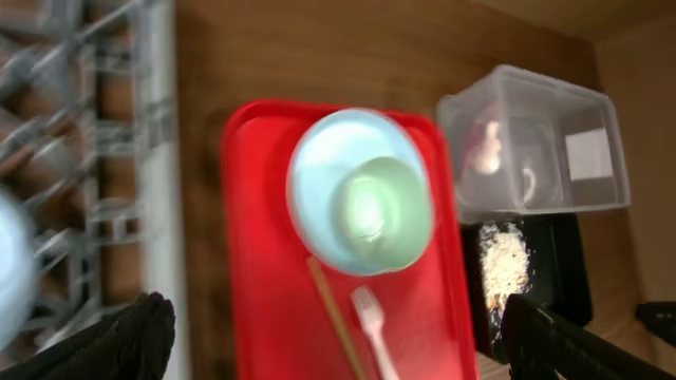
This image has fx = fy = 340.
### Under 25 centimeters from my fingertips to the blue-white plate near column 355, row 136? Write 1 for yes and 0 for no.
0

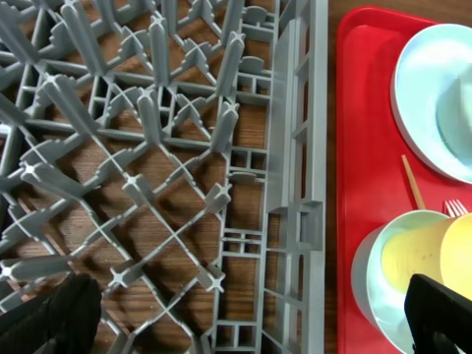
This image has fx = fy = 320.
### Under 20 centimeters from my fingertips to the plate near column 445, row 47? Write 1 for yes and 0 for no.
0

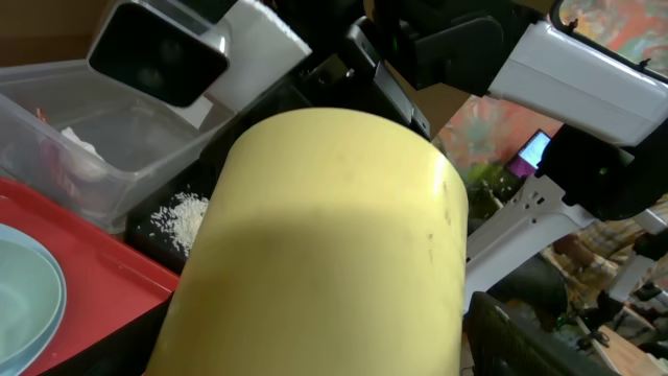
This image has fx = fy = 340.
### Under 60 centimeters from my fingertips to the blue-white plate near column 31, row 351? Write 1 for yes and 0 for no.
1

